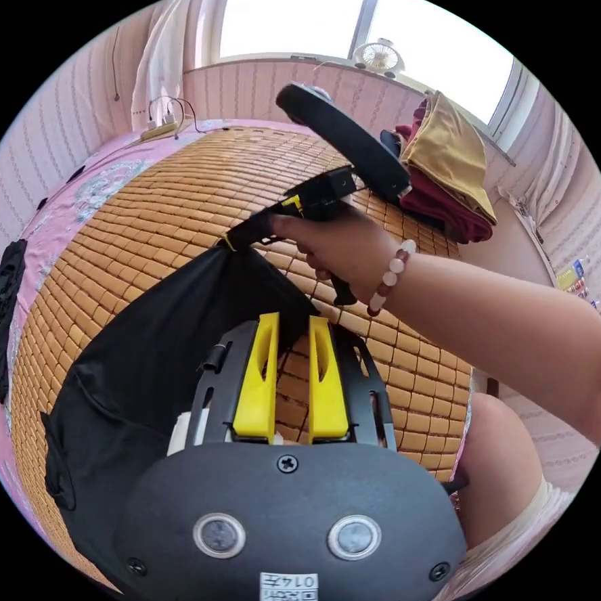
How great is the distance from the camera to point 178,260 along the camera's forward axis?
24.0 cm

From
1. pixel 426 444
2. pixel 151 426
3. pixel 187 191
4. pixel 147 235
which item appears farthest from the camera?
pixel 187 191

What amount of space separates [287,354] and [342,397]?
0.453 ft

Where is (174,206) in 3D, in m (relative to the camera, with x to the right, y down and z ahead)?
(-0.240, -0.185, 0.294)

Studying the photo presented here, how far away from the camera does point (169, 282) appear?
21.6 centimetres

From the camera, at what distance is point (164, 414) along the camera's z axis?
0.483ft

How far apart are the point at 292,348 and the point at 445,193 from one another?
40.8cm

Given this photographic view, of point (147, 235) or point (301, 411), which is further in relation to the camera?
point (147, 235)

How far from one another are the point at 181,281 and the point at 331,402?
23.8 centimetres

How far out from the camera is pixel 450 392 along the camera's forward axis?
8.13 inches

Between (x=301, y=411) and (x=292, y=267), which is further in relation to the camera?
(x=292, y=267)

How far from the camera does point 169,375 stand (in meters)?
0.168

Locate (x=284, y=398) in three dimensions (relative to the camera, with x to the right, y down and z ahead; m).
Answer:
(-0.016, 0.101, 0.179)

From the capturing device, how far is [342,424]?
0.058 meters

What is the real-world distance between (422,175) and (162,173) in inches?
23.92

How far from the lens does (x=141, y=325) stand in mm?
185

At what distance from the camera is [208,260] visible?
24.1 cm

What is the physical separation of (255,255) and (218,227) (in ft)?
0.309

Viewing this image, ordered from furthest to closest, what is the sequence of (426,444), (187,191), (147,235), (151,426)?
(187,191)
(147,235)
(426,444)
(151,426)

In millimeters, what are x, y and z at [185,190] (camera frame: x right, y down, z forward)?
(-239, -237, 322)

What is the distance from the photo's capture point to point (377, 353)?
0.217 m

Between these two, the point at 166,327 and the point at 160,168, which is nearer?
the point at 166,327

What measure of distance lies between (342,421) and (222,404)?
0.149 feet
